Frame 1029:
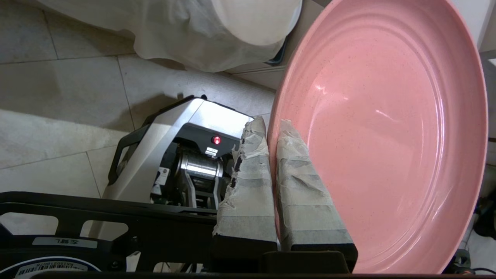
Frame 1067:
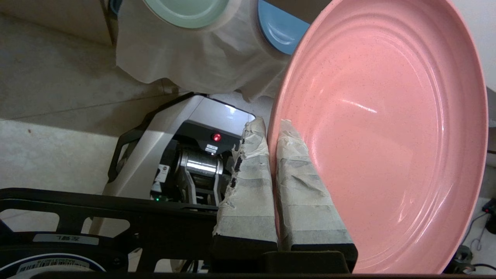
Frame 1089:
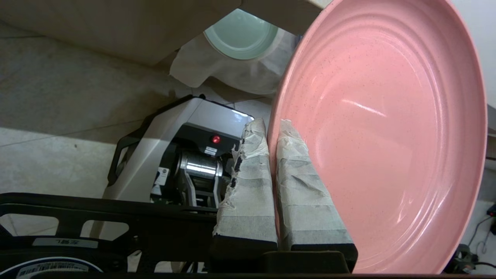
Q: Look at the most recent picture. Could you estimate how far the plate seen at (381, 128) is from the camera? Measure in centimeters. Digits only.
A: 17.4
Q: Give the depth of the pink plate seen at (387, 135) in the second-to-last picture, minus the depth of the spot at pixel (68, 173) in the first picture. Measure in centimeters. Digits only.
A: -76.3
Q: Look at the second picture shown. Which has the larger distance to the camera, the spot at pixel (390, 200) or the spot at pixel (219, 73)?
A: spot at pixel (219, 73)
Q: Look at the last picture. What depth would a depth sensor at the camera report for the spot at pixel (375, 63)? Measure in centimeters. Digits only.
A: 16.5
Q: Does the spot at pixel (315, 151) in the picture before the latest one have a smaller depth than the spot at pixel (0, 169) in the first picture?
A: yep
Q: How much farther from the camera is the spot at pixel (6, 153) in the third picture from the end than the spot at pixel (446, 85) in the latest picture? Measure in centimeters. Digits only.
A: 67.8
